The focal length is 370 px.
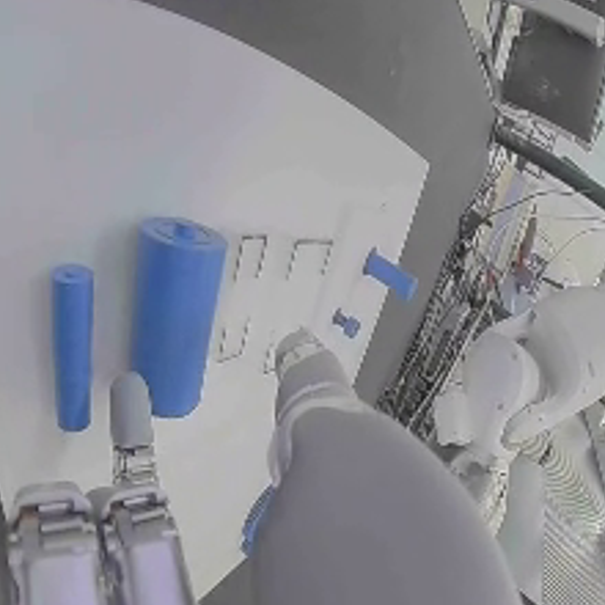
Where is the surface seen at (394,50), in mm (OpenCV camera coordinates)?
(70, -150, 262)

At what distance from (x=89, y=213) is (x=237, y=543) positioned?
329mm

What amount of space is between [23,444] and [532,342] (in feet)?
1.58

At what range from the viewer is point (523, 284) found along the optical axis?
1.07m

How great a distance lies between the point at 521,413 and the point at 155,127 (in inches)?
16.14

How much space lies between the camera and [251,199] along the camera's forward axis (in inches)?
7.42

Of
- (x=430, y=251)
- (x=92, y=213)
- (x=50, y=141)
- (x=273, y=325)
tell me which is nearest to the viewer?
(x=50, y=141)

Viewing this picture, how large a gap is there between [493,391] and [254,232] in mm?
300

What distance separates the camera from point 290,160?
0.20 metres

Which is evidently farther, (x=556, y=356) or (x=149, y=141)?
(x=556, y=356)

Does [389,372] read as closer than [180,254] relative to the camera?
No

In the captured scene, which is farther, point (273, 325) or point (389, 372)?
point (389, 372)

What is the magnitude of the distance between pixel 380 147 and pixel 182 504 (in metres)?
0.26

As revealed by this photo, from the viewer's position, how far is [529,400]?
1.215 ft

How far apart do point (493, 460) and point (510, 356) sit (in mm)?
104

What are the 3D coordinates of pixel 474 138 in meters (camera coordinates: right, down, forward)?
(0.249, -0.200, 0.520)

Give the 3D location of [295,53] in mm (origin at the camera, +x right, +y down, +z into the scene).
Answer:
(0, -101, 181)

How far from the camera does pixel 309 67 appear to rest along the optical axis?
0.632 feet

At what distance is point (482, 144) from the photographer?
22.60 inches

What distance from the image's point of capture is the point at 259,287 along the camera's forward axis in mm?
217

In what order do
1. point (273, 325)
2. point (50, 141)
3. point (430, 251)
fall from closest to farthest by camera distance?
point (50, 141)
point (273, 325)
point (430, 251)

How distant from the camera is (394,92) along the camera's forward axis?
0.920 feet

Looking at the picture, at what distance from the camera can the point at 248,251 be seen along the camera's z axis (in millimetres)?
199
